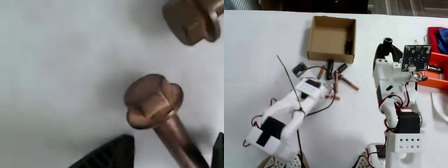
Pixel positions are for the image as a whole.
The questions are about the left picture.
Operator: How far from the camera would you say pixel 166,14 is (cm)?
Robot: Roughly 10.1 cm.
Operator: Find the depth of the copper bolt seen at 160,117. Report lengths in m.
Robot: 0.105 m.
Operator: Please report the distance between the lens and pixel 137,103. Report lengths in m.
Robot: Approximately 0.106 m.
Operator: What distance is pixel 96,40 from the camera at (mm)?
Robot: 107 mm from the camera.
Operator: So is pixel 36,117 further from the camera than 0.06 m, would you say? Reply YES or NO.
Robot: YES
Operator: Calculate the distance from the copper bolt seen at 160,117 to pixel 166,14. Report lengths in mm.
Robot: I'd say 33 mm.
